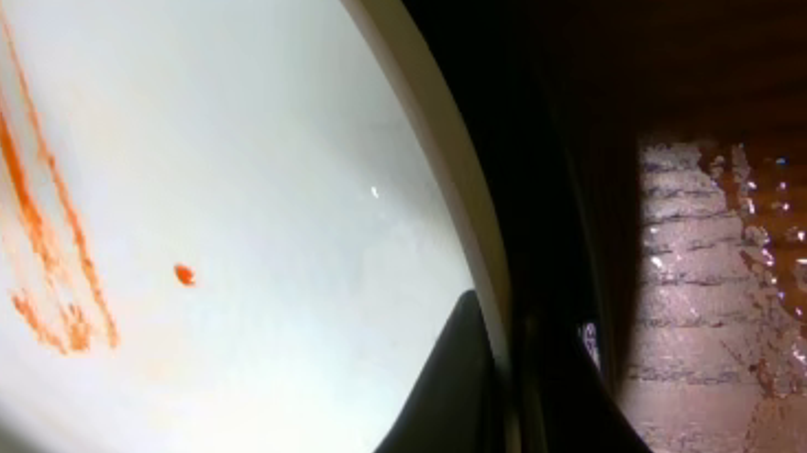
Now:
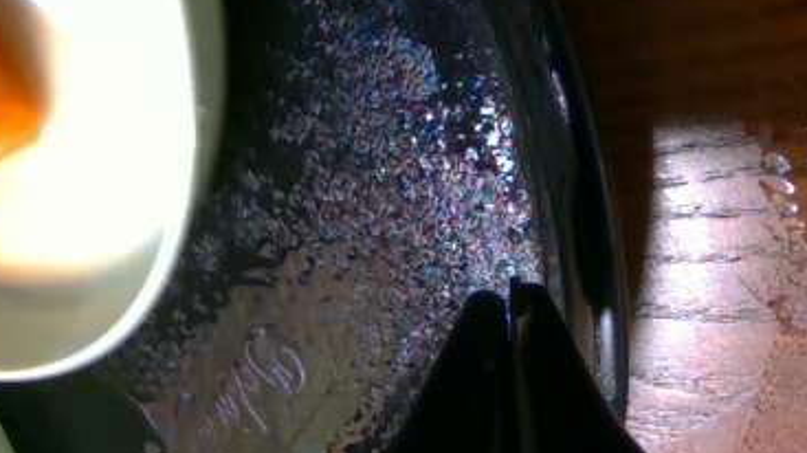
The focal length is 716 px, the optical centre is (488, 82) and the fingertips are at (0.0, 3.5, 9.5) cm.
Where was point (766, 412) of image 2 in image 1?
out of view
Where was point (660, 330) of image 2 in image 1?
[647, 392]
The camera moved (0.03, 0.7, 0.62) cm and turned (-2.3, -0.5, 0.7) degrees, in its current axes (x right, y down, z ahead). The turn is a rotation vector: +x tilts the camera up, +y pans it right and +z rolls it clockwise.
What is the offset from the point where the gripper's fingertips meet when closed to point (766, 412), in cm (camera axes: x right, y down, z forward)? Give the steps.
Match in image 1: out of view, so can't triangulate
Estimated depth ≈ 12.4 cm
Right of the camera = (x - centre x) * depth / focal length = (766 - 488) * 12.4 / 716 = 4.8 cm
Down from the camera = (y - centre y) * depth / focal length = (412 - 82) * 12.4 / 716 = 5.7 cm
Offset = (right, down, depth) - fingertips = (4.8, 5.7, 12.4) - (0.0, 3.5, 9.5) = (4.8, 2.2, 2.9) cm
If I closed now, would that point be between the fingertips? no
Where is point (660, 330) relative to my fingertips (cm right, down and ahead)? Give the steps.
Match in image 1: (647, 392)
Lens distortion: small
Without the rotation = (647, 392) rotated by (2.3, 0.5, -0.7) degrees = (654, 357)
Parallax in y = 357 - 330 = 27 px
Pixels from centre = 357 - 82 = 275 px
Depth = (focal length * move down - pixels from centre * move ahead) / parallax = (716 * 0.7 - 275 * 0.62) / 27 = (501.2 - 170.5) / 27 = 330.7 / 27 = 12.2 cm
Right of the camera = (x - centre x) * depth / focal length = (660 - 488) * 12.2 / 716 = 2.9 cm
Down from the camera = (y - centre y) * depth / focal length = (330 - 82) * 12.2 / 716 = 4.2 cm
Offset = (right, down, depth) - fingertips = (2.9, 4.2, 12.2) - (0.0, 3.5, 9.5) = (2.9, 0.7, 2.7) cm
If I closed now, would that point be between the fingertips? no
